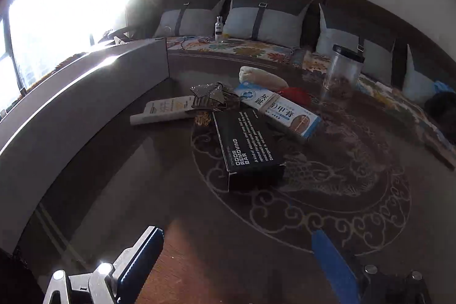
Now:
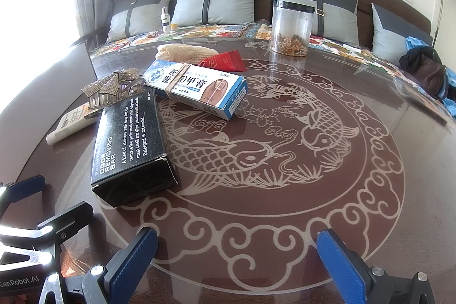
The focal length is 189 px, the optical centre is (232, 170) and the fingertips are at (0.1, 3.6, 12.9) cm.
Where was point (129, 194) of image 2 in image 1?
[248, 183]
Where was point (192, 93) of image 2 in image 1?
[283, 120]
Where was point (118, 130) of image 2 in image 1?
[239, 135]
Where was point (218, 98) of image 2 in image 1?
[303, 129]
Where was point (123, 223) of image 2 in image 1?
[236, 203]
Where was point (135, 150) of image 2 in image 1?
[262, 154]
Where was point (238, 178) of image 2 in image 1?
[314, 186]
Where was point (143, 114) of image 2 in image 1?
[257, 128]
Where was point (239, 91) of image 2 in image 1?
[316, 127]
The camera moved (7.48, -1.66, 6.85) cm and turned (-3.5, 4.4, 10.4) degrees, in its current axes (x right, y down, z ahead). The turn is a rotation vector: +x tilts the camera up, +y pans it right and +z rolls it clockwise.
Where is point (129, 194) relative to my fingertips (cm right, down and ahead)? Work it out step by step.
Same point in image 1: (248, 183)
Lens distortion: too large to triangulate
Depth by eye ≈ 11.9 cm
Right of the camera ≈ -7.3 cm
Down from the camera ≈ 1.7 cm
Offset = (right, down, depth) − fingertips = (-7.3, 1.7, 11.9) − (0.1, 3.6, 12.9) = (-7.4, -1.9, -1.0) cm
Between the fingers? no
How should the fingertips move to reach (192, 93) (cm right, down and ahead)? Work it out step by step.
Same point in image 1: (283, 120)
Lens distortion: too large to triangulate
Depth by eye ≈ 17.2 cm
Right of the camera ≈ -3.9 cm
Down from the camera ≈ -7.5 cm
Offset = (right, down, depth) − fingertips = (-3.9, -7.5, 17.2) − (0.1, 3.6, 12.9) = (-4.0, -11.1, 4.3) cm
Between the fingers? no
